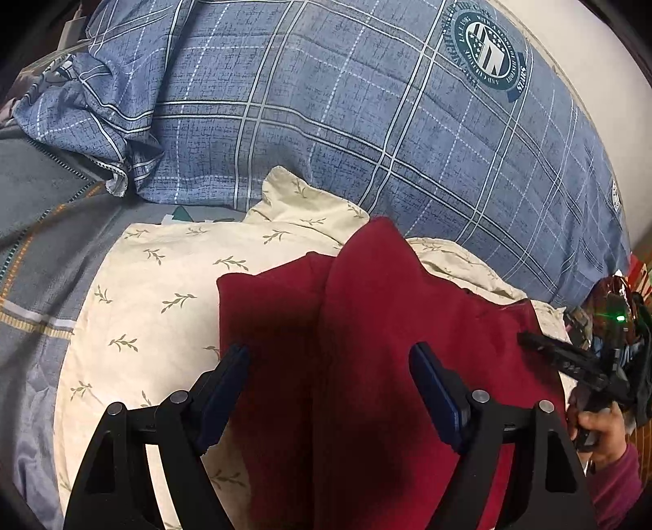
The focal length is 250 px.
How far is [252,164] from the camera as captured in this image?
0.241 meters

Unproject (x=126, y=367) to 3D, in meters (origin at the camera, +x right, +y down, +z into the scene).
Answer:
(-0.127, 0.056, 0.117)

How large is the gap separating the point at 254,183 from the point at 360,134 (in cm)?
12.7

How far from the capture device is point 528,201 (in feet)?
1.000

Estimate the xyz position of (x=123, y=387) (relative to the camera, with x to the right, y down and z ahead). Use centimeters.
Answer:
(-12.6, 6.7, 10.8)

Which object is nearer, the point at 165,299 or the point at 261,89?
the point at 165,299

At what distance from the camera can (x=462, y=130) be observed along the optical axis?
0.248 m

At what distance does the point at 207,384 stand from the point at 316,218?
0.220 m

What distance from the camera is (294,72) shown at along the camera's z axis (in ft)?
0.638

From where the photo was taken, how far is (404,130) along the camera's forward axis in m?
0.242

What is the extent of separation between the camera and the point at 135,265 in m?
0.167

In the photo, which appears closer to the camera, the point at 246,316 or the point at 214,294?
the point at 246,316

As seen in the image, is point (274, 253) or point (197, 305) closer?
point (197, 305)

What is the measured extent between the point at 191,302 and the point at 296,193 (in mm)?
159

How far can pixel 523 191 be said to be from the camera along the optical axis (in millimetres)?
296

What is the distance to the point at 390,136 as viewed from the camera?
0.800 feet

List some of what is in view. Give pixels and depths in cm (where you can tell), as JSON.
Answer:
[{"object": "large blue plaid pillow", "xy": [366, 122], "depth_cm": 23.2}, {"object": "grey striped bedcover", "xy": [36, 253]}, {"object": "dark red garment", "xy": [366, 326]}, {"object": "cream leaf-print cloth", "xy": [155, 285], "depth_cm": 16.1}]
